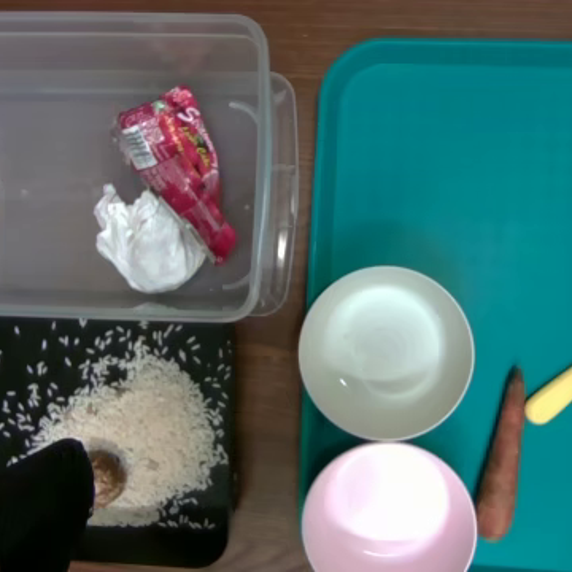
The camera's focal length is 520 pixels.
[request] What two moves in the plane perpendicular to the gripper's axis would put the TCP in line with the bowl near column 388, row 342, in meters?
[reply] The in-plane displacement from the gripper axis to the bowl near column 388, row 342 amounts to 0.038 meters right and 0.142 meters down.
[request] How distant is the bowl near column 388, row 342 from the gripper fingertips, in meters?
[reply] Distance from the claw tips to the bowl near column 388, row 342 is estimated at 0.306 meters.
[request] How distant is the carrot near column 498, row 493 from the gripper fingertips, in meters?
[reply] Distance from the claw tips to the carrot near column 498, row 493 is estimated at 0.323 meters.
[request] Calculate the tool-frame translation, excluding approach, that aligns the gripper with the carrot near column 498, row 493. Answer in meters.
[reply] In the tool frame, pointing the fingers straight at the carrot near column 498, row 493 calls for a shift of 0.116 meters right and 0.227 meters down.
